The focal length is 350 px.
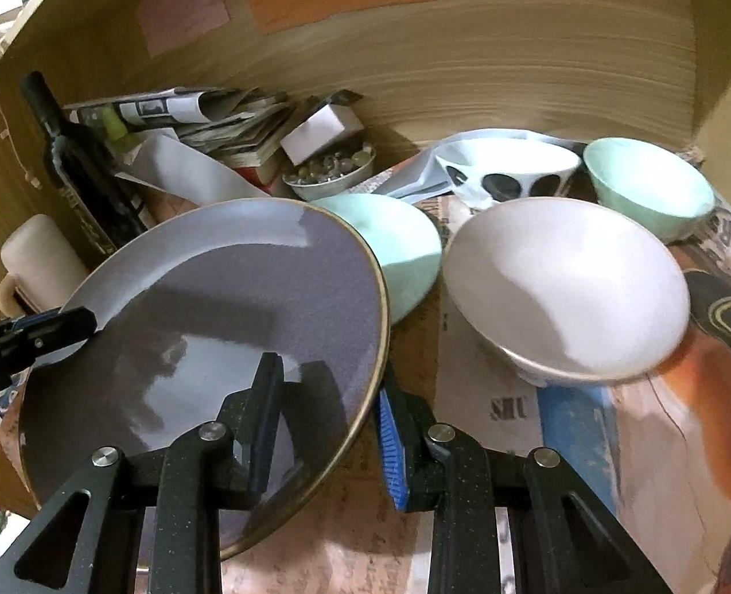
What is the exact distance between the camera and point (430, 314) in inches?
9.49

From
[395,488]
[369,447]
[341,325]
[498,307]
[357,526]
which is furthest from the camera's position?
[498,307]

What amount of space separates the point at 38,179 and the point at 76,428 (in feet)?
1.174

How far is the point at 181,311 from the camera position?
17.1 centimetres

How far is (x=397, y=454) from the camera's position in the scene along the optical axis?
8.0 cm

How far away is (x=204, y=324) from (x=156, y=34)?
1.429 feet

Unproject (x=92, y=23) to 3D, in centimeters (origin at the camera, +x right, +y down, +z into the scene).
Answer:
(-35.3, -36.8, 25.4)

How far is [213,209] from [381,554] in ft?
0.667

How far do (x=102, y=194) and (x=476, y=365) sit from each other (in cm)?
35.3

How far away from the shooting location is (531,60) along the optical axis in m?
0.278

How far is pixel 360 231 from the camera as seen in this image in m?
0.325

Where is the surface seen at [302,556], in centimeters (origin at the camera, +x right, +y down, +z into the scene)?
(-2.6, 12.8, 13.8)

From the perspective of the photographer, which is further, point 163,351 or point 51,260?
point 51,260

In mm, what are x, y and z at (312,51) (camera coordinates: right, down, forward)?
(-51, -273, 323)

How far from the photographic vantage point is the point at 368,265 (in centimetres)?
13.3

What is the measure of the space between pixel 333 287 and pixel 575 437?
0.151 meters

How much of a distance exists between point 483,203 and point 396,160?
157 millimetres

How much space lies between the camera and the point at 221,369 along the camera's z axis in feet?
0.466

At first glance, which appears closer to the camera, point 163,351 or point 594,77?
point 163,351

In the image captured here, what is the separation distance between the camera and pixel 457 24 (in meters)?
0.271

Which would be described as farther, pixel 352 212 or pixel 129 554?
pixel 352 212

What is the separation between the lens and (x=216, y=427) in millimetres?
76

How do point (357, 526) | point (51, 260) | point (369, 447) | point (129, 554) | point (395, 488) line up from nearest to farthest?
point (129, 554), point (395, 488), point (357, 526), point (369, 447), point (51, 260)
